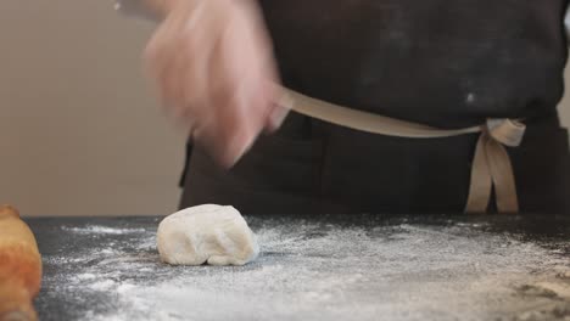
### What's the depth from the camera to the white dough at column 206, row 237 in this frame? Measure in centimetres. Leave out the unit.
117.3

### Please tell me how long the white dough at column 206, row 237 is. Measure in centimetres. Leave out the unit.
9.5

